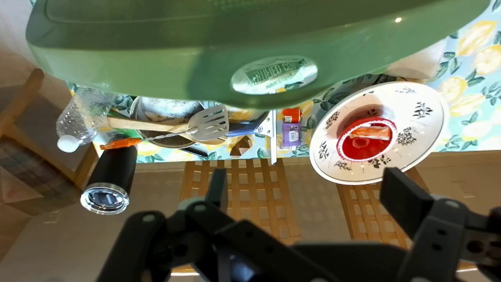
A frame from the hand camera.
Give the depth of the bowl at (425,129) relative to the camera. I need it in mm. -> Approx. 724 mm
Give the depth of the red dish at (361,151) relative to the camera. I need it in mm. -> Approx. 749 mm
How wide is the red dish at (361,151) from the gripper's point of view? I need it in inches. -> Approx. 5.7 in
